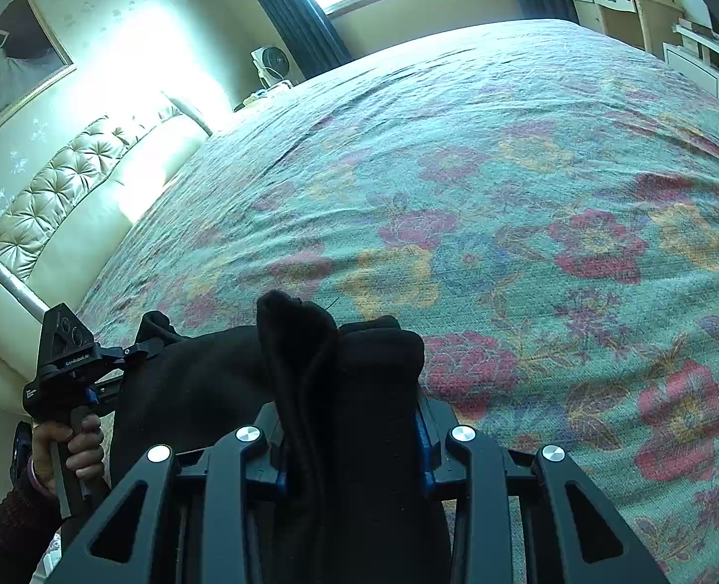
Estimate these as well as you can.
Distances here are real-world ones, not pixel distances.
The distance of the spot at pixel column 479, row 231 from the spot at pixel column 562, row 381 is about 13cm.
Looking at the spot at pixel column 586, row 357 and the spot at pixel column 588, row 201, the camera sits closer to the spot at pixel column 586, row 357.
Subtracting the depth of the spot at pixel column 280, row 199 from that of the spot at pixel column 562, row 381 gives -28cm.
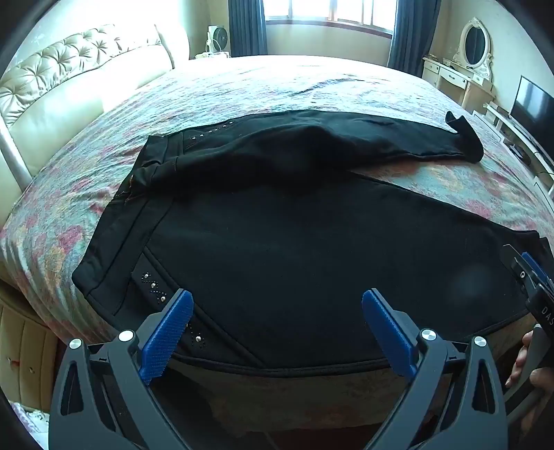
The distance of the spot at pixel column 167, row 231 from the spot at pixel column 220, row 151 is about 11cm.
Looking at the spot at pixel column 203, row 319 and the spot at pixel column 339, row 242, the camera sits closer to the spot at pixel column 203, row 319.
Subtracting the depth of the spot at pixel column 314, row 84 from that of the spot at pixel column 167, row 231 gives -36cm.
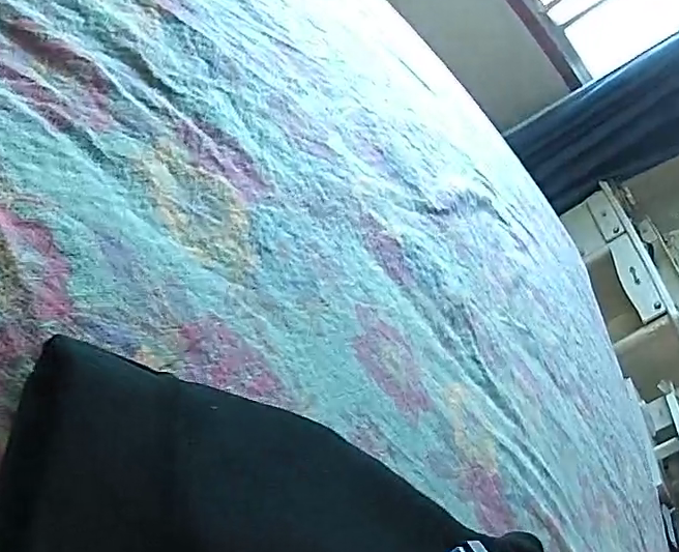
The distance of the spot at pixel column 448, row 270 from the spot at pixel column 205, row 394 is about 43cm.
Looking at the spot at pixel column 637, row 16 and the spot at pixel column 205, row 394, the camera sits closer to the spot at pixel column 205, row 394.
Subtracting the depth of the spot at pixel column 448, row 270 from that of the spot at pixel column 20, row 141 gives -37cm.
